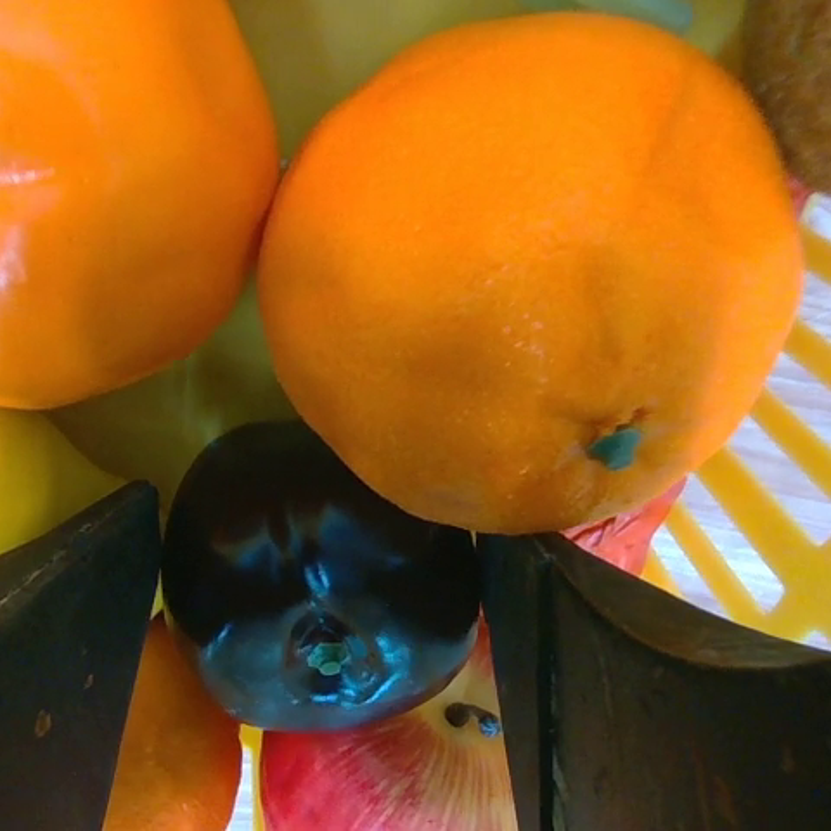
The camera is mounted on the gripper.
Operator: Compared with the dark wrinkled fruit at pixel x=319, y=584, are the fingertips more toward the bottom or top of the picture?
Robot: top
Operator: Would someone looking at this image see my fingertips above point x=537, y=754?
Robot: yes
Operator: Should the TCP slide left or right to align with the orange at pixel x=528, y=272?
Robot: right
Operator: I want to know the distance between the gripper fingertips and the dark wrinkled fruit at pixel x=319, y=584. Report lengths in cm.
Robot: 3cm
